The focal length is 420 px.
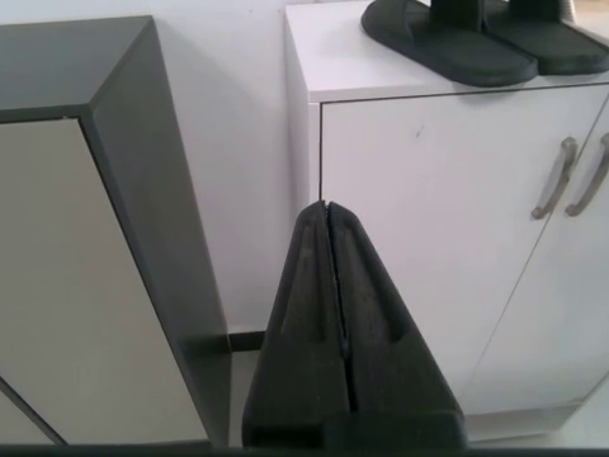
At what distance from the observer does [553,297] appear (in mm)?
527

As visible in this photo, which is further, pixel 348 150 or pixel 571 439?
pixel 571 439

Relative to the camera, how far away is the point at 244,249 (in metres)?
0.783

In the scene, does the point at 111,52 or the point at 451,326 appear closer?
the point at 111,52

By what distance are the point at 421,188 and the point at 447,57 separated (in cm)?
11.8

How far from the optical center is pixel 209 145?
63.7 centimetres

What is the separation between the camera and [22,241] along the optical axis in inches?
15.45

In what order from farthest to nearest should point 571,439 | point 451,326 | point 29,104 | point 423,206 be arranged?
point 571,439
point 451,326
point 423,206
point 29,104

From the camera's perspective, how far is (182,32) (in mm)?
531

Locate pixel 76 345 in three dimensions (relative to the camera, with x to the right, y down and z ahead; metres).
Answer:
(-0.283, 0.146, 0.503)

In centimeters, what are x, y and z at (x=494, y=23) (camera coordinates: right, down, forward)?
(15.8, -17.1, 35.0)

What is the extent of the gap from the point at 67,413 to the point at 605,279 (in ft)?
2.495

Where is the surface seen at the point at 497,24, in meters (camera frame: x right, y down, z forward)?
(0.161, -0.169, 0.348)

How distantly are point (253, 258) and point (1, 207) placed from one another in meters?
0.475

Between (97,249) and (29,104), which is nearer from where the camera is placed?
(29,104)

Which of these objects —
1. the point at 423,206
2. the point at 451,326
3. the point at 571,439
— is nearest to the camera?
the point at 423,206

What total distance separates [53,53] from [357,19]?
314 mm

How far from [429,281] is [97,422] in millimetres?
545

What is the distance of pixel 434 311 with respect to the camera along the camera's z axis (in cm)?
53.0

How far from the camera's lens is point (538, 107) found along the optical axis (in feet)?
1.113

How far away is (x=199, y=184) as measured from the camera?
26.90 inches

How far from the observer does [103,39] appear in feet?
1.471

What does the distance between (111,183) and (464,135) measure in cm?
30.9
